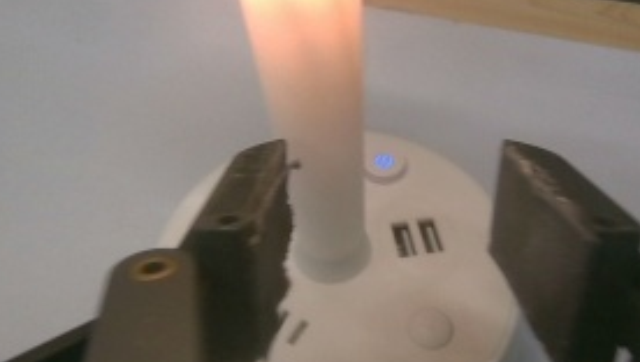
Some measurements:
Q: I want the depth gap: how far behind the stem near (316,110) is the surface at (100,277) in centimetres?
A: Roughly 8.9 cm
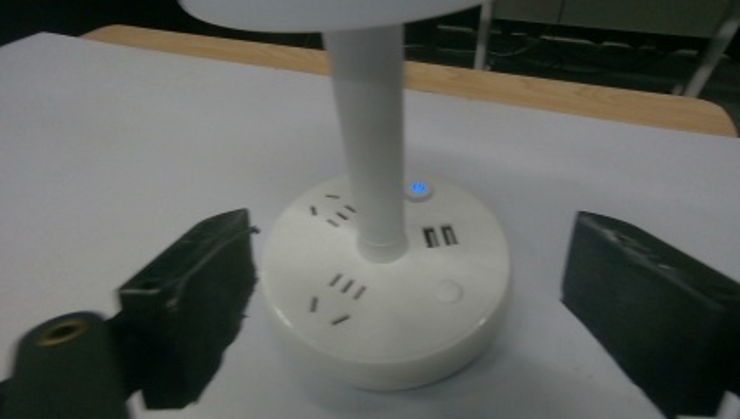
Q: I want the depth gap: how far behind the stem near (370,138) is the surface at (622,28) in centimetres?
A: Roughly 119.5 cm
